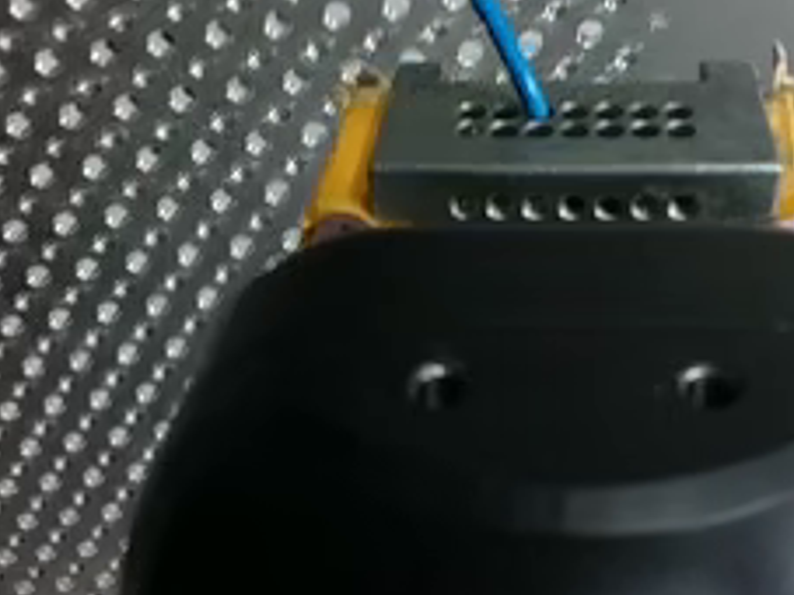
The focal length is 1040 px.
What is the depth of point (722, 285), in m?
0.085
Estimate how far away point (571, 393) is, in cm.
7.5
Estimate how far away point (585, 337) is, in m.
0.080
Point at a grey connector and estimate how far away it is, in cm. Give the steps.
Position in the image: (571, 148)
Opposite edges: (376, 145), (774, 145)
Size in the image = 774 - 376 = 398 px
Physical size ≈ 4.7 cm
Depth = focal length × physical size / size in the image = 1040 × 4.7 / 398 = 12.3 cm
